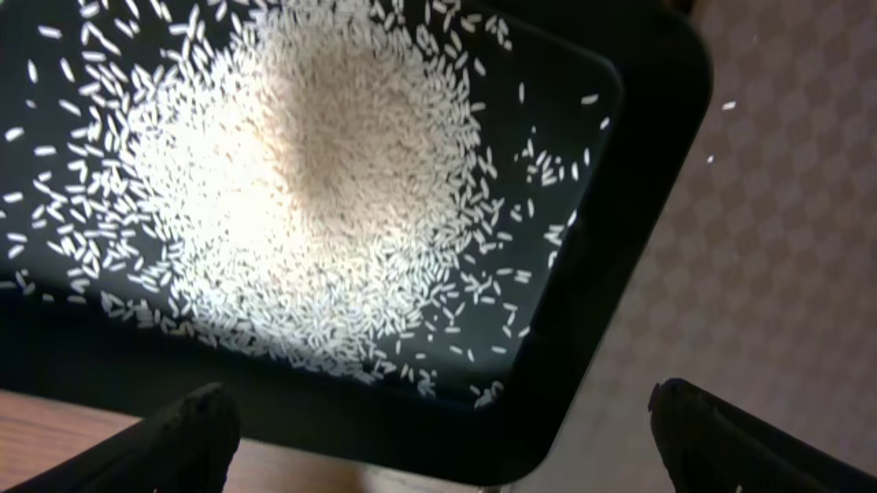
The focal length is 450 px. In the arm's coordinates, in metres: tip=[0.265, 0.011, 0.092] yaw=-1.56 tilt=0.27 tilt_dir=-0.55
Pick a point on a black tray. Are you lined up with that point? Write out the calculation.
Black tray: at (74, 360)
Spot straight below the gripper: (406, 273)
Error right in the picture ≈ -0.124 m
Error up in the picture ≈ -0.025 m
Picture right, in the arm's axes = (cos(yaw), sin(yaw)) = (cos(-1.56), sin(-1.56)) = (0.011, -1.000)
Picture up, in the arm's axes = (-sin(yaw), cos(yaw)) = (1.000, 0.011)
Move = error right * picture right + error up * picture up = -0.124 * (0.011, -1.000) + (-0.025) * (1.000, 0.011) = (-0.026, 0.124) m
New position = tip + move = (0.265, 0.011) + (-0.026, 0.124) = (0.239, 0.135) m
Distance to move = sqrt((-0.026)^2 + 0.124^2) = 0.127 m
Lined up (within 0.02 m)? 0.127 >= 0.02, so no
